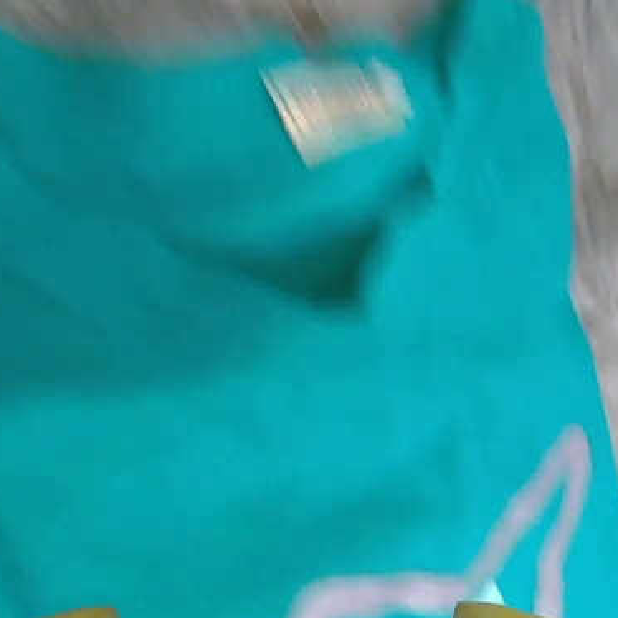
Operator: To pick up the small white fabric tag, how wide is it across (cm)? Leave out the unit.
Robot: 2.8
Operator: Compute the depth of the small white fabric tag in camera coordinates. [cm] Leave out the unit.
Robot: 20.7
